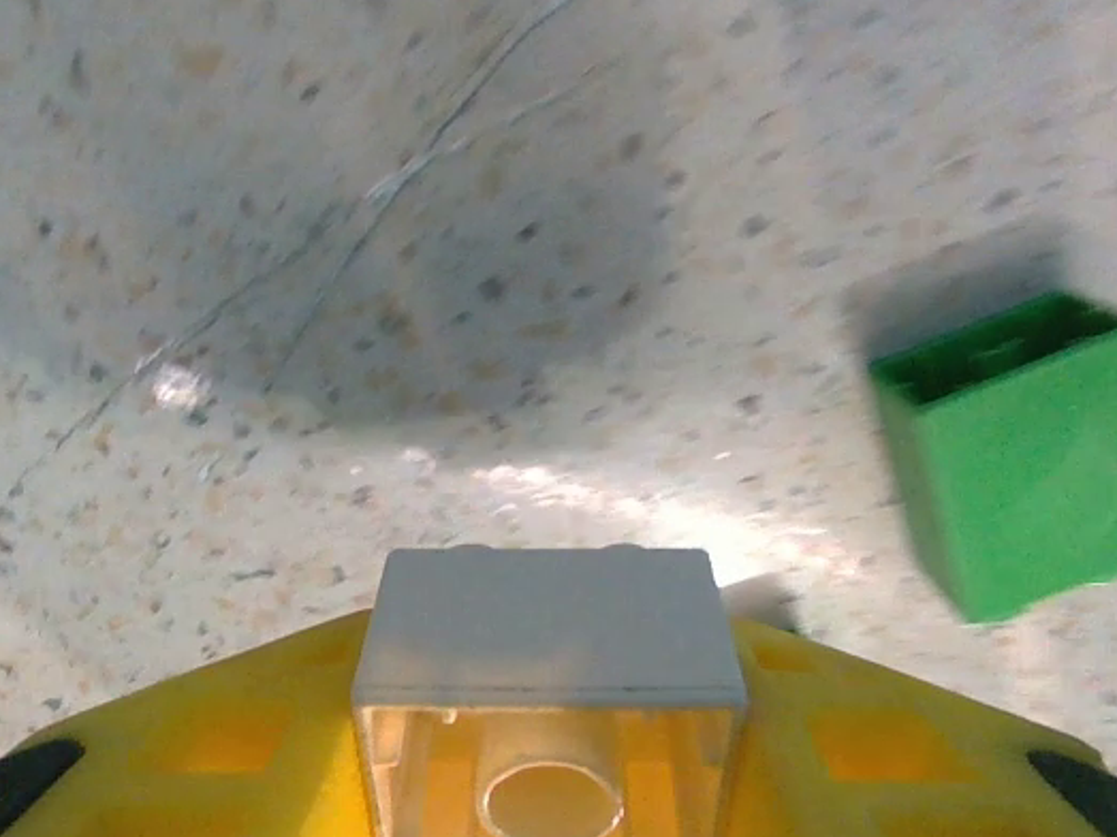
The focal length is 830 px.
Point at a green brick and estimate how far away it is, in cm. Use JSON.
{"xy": [1019, 453], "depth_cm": 11.1}
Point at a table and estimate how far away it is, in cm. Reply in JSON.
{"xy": [285, 165], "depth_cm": 10.4}
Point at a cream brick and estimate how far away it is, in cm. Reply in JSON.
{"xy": [549, 633], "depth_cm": 7.5}
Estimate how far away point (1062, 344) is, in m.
0.111
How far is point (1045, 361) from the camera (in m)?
0.106
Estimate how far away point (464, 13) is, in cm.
10.0
